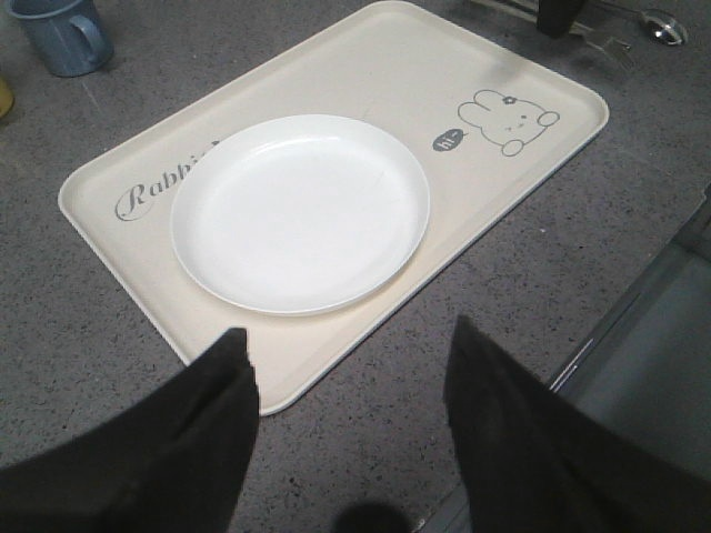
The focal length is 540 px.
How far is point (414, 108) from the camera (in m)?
0.465
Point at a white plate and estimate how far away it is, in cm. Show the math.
Location: (302, 213)
Endpoints: (171, 214), (428, 214)
Apparent size = 428 - 171 = 257 px
Actual size ~ 18.2 cm
Distance from the camera = focal length * actual size / apparent size = 540 * 18.2 / 257 = 38.2 cm
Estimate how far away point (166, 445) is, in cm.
7.2
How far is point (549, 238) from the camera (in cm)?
37.4
